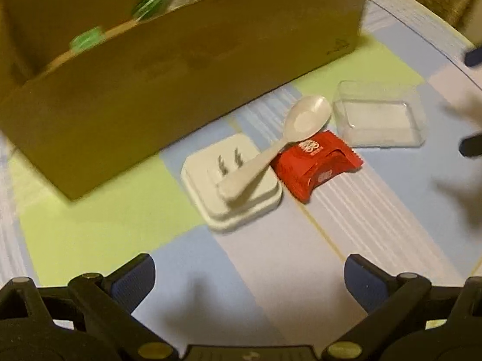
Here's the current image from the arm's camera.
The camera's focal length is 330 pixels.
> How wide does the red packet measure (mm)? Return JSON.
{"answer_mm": 37}
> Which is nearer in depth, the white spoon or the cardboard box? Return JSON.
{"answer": "cardboard box"}
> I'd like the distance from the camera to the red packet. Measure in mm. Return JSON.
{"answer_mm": 248}
